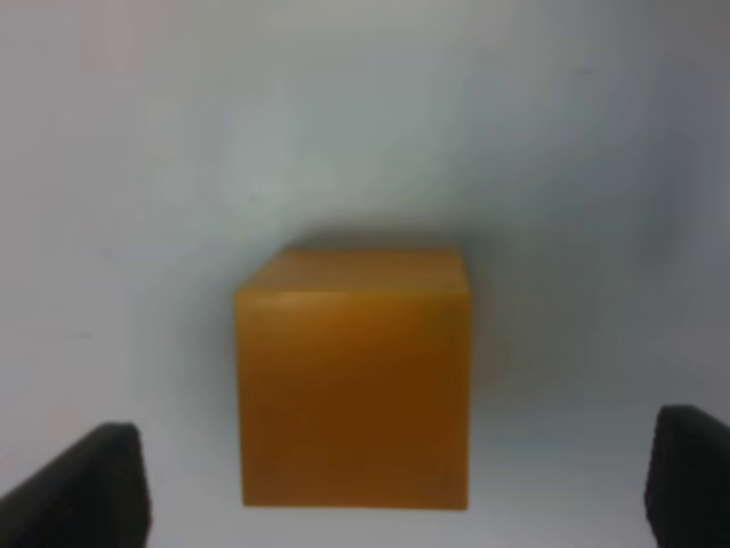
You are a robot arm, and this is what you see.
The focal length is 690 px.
The cube near x=355, y=378 sits 118 millimetres from the camera.
Out of the point at x=361, y=491 and the point at x=492, y=467, closest to the camera is the point at x=361, y=491.
Measured from the camera, the point at x=153, y=160 is 148 millimetres away.
Looking through the camera, the point at x=530, y=183 is about 142 millimetres away.
